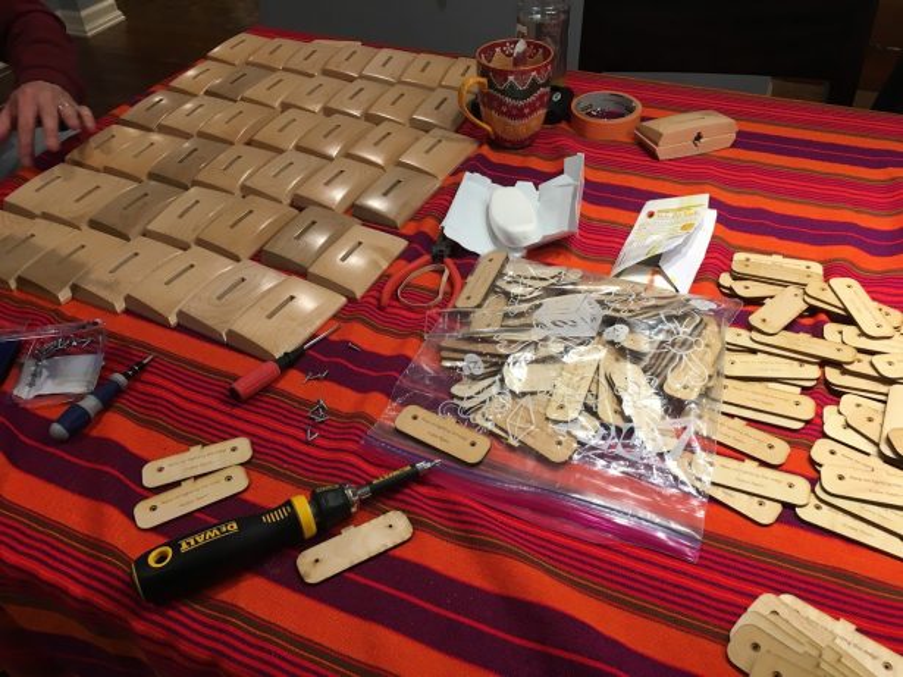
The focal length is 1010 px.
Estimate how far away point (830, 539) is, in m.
0.705
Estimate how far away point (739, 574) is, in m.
0.689
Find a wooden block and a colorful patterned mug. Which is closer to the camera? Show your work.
Wooden block: pixel (282, 317), depth ≈ 86.7 cm
Colorful patterned mug: pixel (510, 90), depth ≈ 103.0 cm
Comparison: 86.7 < 103.0
Closer: wooden block
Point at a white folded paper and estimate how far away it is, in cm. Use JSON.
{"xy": [524, 231], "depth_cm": 93.4}
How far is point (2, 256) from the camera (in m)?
0.945
